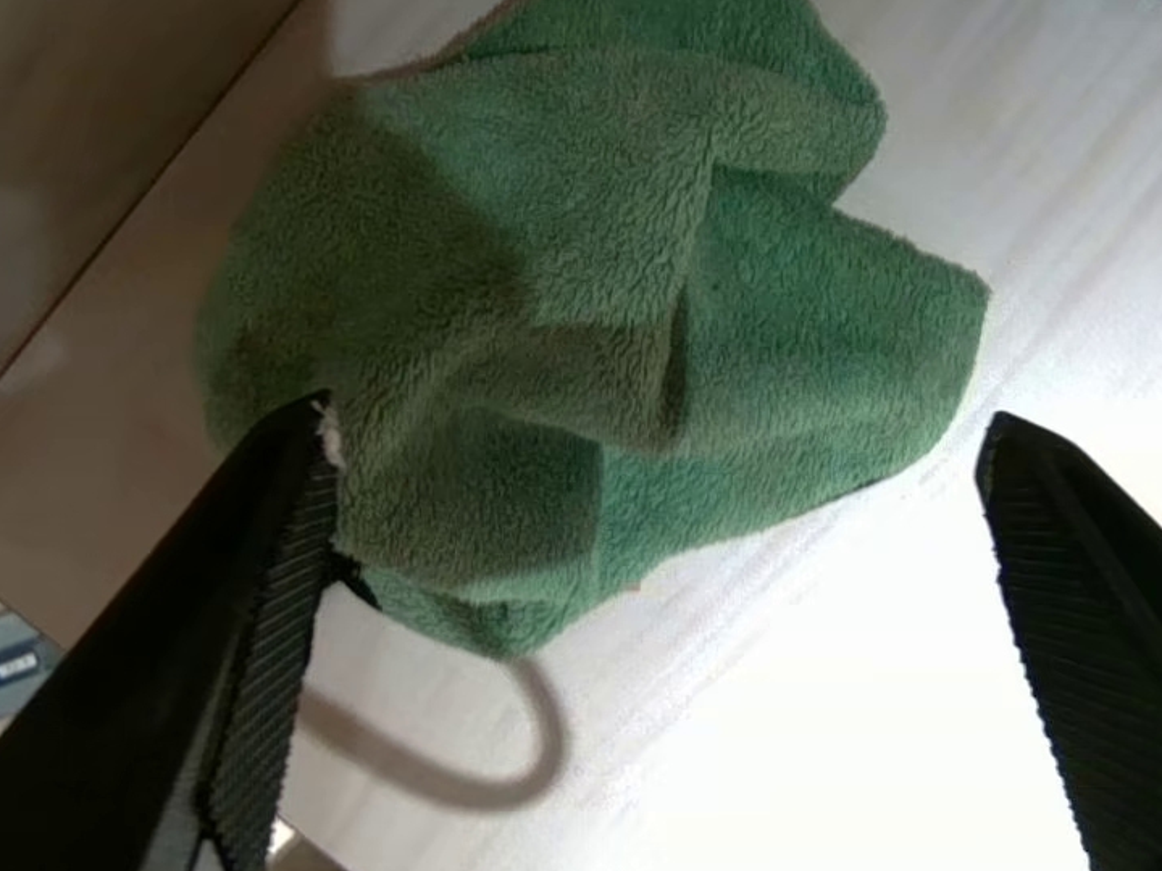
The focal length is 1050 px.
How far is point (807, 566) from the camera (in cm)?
28.7
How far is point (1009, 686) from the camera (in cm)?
29.5
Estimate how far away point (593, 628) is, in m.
0.288
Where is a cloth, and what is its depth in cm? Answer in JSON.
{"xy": [580, 302], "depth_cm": 19.7}
